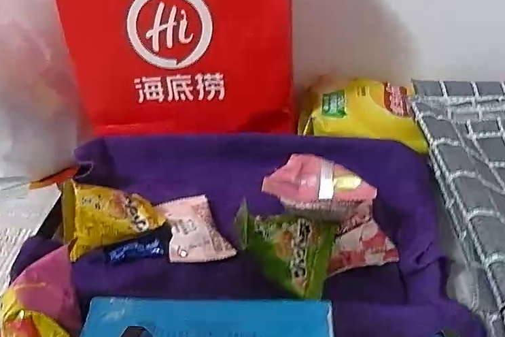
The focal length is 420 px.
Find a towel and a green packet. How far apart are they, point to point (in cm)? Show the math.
Towel: pixel (401, 320), depth ~ 25.9 cm
Green packet: pixel (291, 249), depth ~ 29.6 cm
Offset in the image plane ~ 8.4 cm
Depth offset = 29.6 - 25.9 = 3.7 cm
Straight-line distance = sqrt(offset in the image plane**2 + depth offset**2) = sqrt(8.4**2 + 3.7**2) = 9.2 cm
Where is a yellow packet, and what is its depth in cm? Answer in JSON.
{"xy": [359, 108], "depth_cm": 43.1}
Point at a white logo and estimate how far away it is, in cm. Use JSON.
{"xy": [170, 19], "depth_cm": 33.6}
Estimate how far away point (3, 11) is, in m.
0.329
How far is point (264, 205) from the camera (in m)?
0.383
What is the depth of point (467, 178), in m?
0.323
